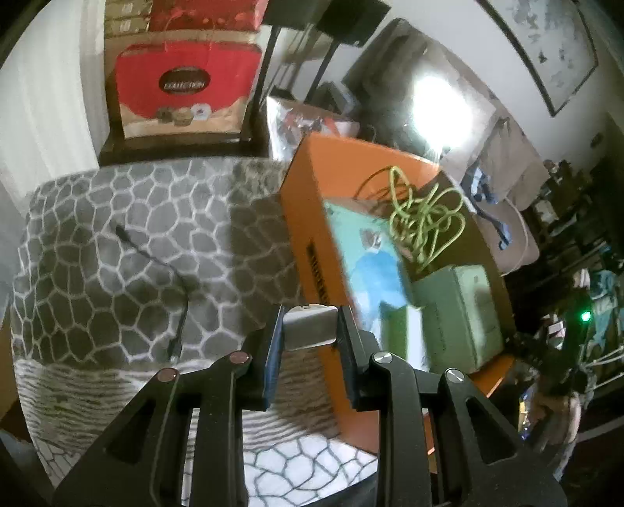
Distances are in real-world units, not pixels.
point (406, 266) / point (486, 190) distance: 1.159 meters
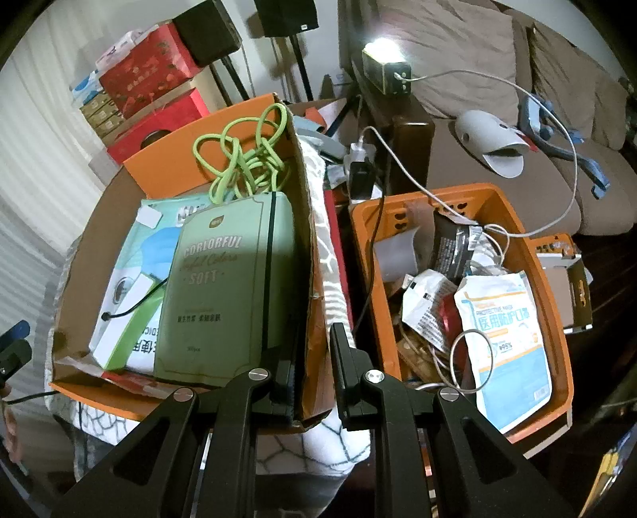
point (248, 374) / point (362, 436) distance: 0.120 meters
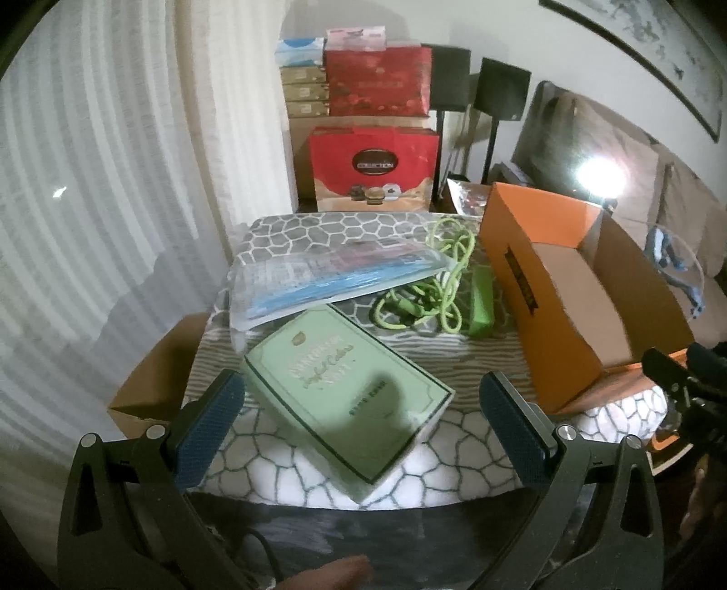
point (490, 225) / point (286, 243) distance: 0.294 meters
